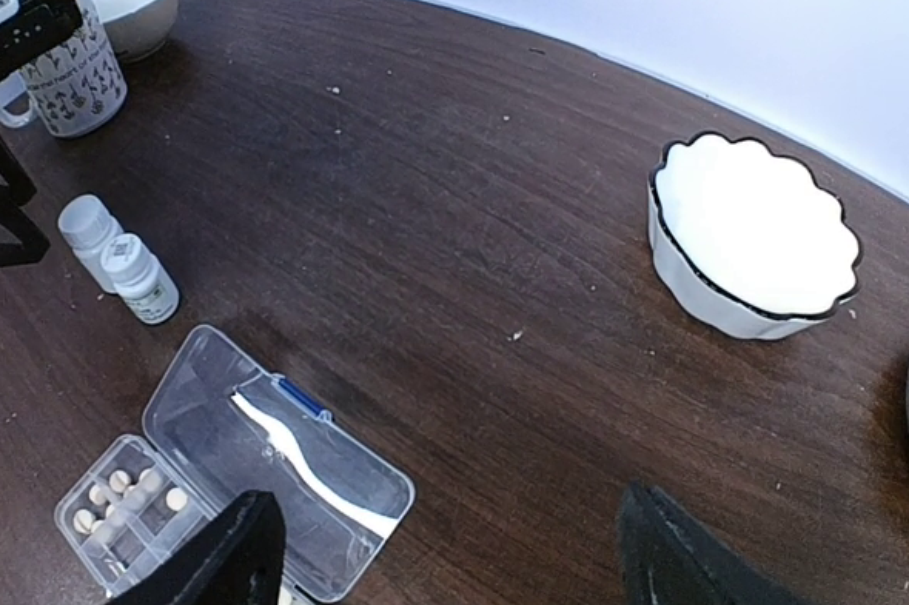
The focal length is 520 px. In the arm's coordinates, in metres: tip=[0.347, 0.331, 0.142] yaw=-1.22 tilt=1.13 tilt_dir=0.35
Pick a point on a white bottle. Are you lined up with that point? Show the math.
White bottle: pixel (134, 268)
Spot straight below the gripper: (454, 574)
Gap right in the picture ~ -0.160 m
Gap up in the picture ~ 0.125 m
Picture right, in the arm's axes = (cos(yaw), sin(yaw)) = (cos(-1.22), sin(-1.22)) = (0.344, -0.939)
Picture up, in the arm's axes = (-sin(yaw), cos(yaw)) = (0.939, 0.344)
Move = gap right * picture right + gap up * picture up = -0.160 * (0.344, -0.939) + 0.125 * (0.939, 0.344) = (0.062, 0.193) m
New position = tip + move = (0.347, 0.331) + (0.062, 0.193) = (0.409, 0.524) m
Distance to move = sqrt(0.062**2 + 0.193**2) = 0.203 m
Lined up (within 0.02 m)? 0.203 >= 0.02, so no
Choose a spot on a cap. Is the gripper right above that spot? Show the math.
Cap: pixel (83, 222)
Spot straight below the gripper: (454, 574)
Gap right in the picture ~ -0.199 m
Gap up in the picture ~ 0.147 m
Picture right, in the arm's axes = (cos(yaw), sin(yaw)) = (cos(-1.22), sin(-1.22)) = (0.344, -0.939)
Picture up, in the arm's axes = (-sin(yaw), cos(yaw)) = (0.939, 0.344)
Move = gap right * picture right + gap up * picture up = -0.199 * (0.344, -0.939) + 0.147 * (0.939, 0.344) = (0.070, 0.237) m
New position = tip + move = (0.347, 0.331) + (0.070, 0.237) = (0.417, 0.568) m
Distance to move = sqrt(0.070**2 + 0.237**2) = 0.247 m
Lined up (within 0.02 m)? 0.247 >= 0.02, so no
